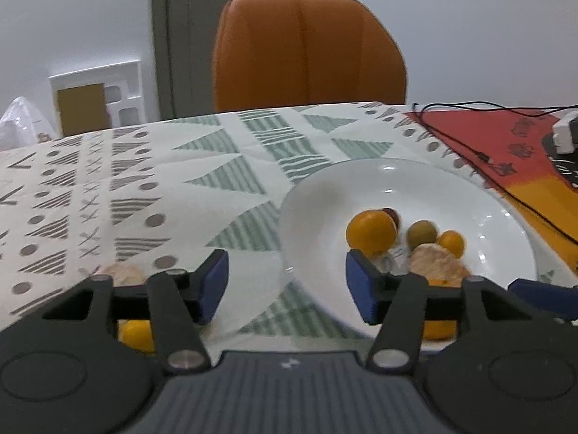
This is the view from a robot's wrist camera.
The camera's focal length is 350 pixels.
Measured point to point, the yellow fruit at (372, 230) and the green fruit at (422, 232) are 5.0 centimetres apart.
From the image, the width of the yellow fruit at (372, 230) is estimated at 3.8 centimetres.
